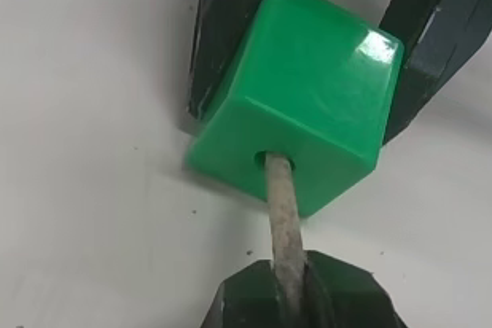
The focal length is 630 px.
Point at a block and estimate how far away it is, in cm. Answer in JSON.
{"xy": [308, 85], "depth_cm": 11.1}
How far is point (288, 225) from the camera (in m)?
0.10
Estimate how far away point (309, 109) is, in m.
0.11
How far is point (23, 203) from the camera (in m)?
0.11
